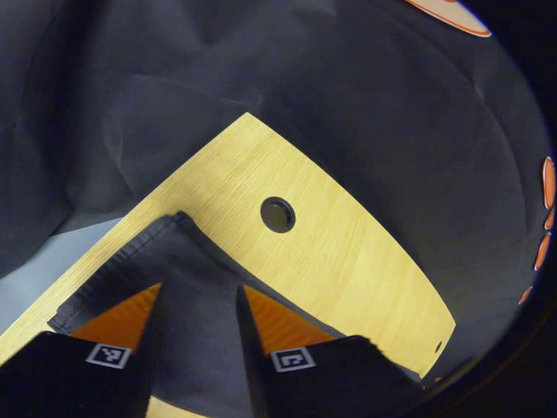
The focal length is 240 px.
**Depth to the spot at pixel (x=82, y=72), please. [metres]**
Looks like 0.27 m.

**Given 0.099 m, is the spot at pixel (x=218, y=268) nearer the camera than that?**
No

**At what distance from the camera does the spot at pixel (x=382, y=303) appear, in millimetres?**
It's 376 mm away.

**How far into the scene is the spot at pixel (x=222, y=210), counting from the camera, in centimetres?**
About 27 cm.

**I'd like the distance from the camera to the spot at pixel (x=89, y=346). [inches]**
It's roughly 2 in from the lens.

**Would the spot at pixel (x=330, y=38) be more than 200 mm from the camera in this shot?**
Yes

